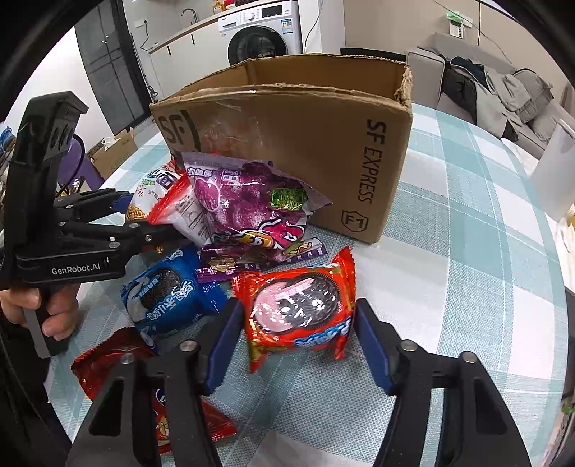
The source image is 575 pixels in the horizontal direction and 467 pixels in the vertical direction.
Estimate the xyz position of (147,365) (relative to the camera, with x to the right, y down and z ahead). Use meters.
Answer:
(-0.059, 0.046, 0.064)

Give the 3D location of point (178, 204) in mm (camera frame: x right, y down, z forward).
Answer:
(-80, -31, 131)

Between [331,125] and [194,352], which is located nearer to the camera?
[194,352]

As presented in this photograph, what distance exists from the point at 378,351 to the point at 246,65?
34.1cm

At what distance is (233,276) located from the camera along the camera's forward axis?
0.503 feet

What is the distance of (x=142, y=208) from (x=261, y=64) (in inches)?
9.45

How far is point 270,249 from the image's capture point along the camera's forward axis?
0.139m

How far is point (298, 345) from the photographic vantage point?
0.101m

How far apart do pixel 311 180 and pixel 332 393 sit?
0.448 ft

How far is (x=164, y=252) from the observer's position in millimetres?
164

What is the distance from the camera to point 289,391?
0.383 ft

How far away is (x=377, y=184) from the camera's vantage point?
0.117 metres

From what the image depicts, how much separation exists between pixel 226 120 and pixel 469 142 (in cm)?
38.5

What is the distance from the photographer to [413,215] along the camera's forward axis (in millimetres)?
182

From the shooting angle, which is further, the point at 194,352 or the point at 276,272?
the point at 276,272

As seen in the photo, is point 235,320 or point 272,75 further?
point 272,75

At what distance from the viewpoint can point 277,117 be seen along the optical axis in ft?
0.359

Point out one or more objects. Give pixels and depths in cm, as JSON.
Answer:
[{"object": "red cookie pack", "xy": [295, 298], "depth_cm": 11.1}, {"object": "box", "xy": [306, 143], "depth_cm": 11.6}, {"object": "blue cookie pack", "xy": [161, 294], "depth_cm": 12.9}, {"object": "purple snack bag", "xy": [248, 200], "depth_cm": 13.1}]
